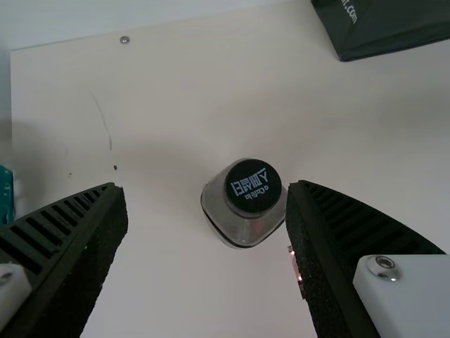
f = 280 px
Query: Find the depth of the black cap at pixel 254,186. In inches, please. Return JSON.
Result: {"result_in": 7.2}
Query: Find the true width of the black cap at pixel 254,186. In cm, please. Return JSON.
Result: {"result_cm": 3.8}
